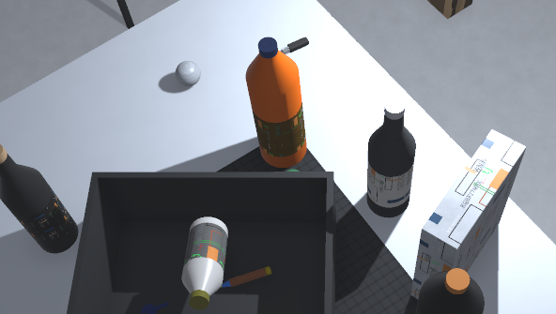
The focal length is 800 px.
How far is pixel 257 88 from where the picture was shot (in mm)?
1289

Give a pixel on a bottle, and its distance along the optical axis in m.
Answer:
(32, 201), 1.283 m

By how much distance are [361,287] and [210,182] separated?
0.314m

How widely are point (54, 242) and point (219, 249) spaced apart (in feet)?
1.096

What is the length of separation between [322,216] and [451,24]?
161.8 centimetres

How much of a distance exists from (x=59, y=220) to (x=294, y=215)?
40.8 cm

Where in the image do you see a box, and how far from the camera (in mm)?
(469, 210), 1125 mm

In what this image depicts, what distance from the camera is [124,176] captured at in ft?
4.296

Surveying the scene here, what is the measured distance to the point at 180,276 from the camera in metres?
1.391

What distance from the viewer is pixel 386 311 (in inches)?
52.36

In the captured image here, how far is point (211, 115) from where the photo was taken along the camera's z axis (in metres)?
1.564

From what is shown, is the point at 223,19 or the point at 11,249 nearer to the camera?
the point at 11,249

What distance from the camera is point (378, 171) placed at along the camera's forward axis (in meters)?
1.292

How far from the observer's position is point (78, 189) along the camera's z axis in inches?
59.22

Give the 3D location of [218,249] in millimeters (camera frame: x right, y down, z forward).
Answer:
(-95, 147, 1259)

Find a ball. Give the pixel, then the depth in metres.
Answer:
(188,73), 1.564 metres

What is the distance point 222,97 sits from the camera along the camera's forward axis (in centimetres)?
158.3

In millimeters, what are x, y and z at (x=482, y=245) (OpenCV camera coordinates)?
(342, 148, 1338)

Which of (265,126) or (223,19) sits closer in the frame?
(265,126)
